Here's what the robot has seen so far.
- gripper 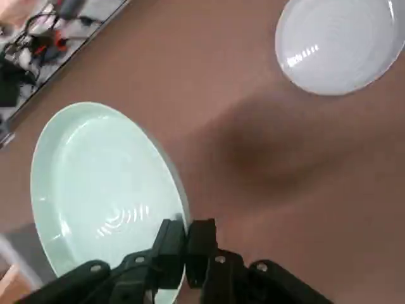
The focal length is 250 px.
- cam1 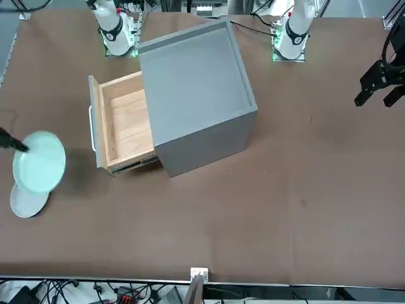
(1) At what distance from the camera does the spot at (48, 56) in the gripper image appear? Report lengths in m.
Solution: About 0.623 m
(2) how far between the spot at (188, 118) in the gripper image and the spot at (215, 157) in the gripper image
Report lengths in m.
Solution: About 0.097 m
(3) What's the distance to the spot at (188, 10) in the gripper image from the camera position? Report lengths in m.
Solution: About 0.457 m
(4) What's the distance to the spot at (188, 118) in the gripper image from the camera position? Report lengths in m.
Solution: About 0.501 m
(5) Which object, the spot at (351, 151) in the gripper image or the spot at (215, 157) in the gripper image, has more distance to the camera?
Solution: The spot at (215, 157) in the gripper image
